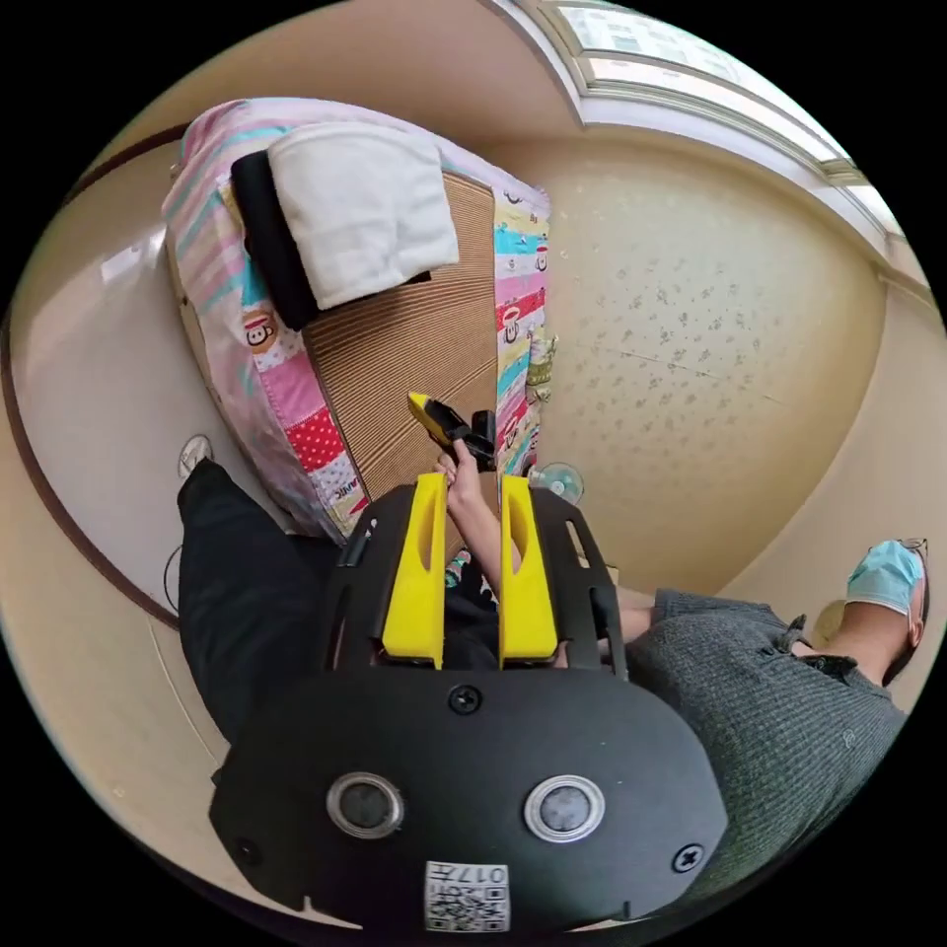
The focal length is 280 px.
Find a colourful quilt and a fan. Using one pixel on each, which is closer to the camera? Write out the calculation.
Colourful quilt: pixel (264, 380), depth ≈ 43.4 cm
Fan: pixel (563, 481), depth ≈ 224.5 cm
Depths: 43.4 < 224.5
Answer: colourful quilt
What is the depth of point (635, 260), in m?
1.22
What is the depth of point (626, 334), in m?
1.57
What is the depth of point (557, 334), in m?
1.80
